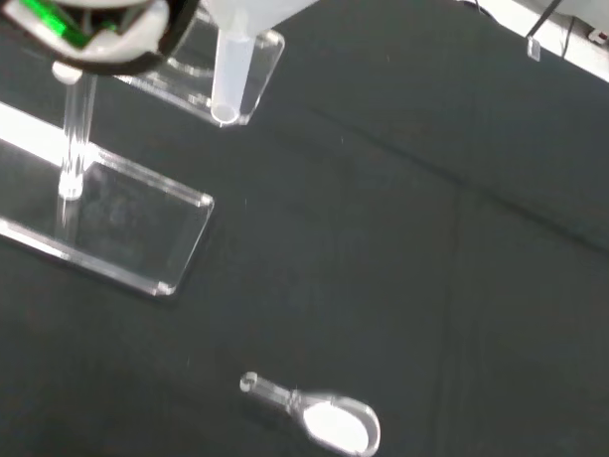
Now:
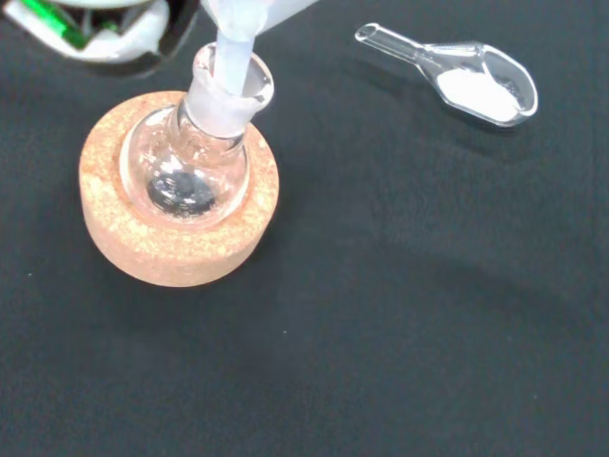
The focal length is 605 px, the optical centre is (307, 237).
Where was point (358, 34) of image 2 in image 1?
[242, 381]
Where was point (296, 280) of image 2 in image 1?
out of view
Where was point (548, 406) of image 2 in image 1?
out of view
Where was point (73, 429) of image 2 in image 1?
out of view
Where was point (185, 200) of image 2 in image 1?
out of view
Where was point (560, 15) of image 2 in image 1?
[414, 346]
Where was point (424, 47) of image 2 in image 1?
[293, 395]
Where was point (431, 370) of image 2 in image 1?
out of view
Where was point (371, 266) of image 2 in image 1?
out of view
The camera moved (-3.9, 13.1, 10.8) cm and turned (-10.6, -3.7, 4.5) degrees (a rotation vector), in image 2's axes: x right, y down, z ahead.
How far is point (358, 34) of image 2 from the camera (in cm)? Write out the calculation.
In image 1: (242, 381)
Lens distortion: small
Without the rotation = (242, 381) rotated by (10.6, 3.7, -4.5) degrees = (289, 269)
Parallax in y = 269 − 34 = 235 px
Pixels from centre = 269 − 237 = 32 px
Depth = (focal length × move down − pixels from centre × move ahead) ÷ parallax = (605 × 13.1 − 32 × 10.8) ÷ 235 = (7925.5 − 345.6) ÷ 235 = 7579.9 ÷ 235 = 32.3 cm
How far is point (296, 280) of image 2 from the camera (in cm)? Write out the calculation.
In image 1: out of view, so can't triangulate
Estimated depth ≈ 27.1 cm
